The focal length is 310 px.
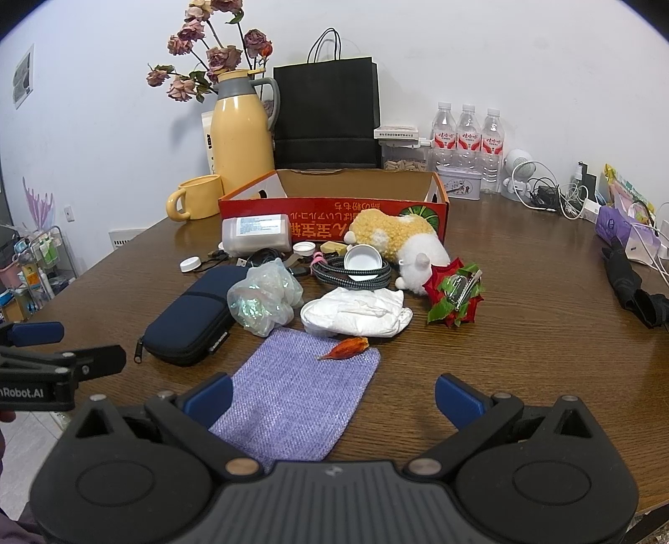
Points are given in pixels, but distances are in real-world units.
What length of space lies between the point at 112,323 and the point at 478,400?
376 millimetres

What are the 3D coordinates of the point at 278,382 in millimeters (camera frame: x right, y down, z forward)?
(-43, 61, 226)

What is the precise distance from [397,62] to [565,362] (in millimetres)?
765

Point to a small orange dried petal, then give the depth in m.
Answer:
[347,348], 0.238 m

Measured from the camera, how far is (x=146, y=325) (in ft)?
0.973

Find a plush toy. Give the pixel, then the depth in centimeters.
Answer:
(402,242), 33.6 centimeters

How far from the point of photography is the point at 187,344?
0.236 metres

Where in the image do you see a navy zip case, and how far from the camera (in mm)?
(191, 318), 263 mm

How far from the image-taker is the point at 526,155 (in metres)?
0.604

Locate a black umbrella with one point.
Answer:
(632, 288)

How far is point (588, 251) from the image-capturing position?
0.416 metres

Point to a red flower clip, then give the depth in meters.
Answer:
(453, 293), 0.264 meters

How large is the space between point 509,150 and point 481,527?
2.848ft

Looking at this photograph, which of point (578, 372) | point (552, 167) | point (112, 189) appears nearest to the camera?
point (578, 372)

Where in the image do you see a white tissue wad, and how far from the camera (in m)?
[358,312], 0.250 m

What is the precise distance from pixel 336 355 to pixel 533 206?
2.243ft

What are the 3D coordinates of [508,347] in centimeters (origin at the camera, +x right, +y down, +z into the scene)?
(15.5, 4.1, 24.6)

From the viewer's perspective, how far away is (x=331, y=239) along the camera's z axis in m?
0.426

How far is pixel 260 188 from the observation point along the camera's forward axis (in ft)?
1.774

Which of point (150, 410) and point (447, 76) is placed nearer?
point (150, 410)

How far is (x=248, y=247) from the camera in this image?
37.0cm

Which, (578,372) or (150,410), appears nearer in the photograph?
(150,410)

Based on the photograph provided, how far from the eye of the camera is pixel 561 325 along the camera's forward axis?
26.3cm
